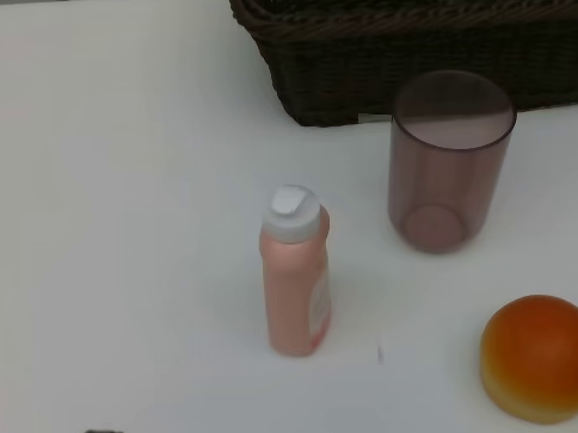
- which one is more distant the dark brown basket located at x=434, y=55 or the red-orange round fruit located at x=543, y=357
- The dark brown basket, it's more distant.
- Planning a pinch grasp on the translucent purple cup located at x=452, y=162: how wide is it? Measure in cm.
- Maybe 6.3 centimeters.
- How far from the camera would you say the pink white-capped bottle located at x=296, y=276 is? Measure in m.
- Depth: 0.352 meters.
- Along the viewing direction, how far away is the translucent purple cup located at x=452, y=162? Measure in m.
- That's 0.385 meters.
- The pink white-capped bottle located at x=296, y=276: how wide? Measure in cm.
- It's about 3.5 centimeters across.
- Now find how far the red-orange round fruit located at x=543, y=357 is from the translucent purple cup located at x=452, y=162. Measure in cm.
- I'd say 11.2 centimeters.
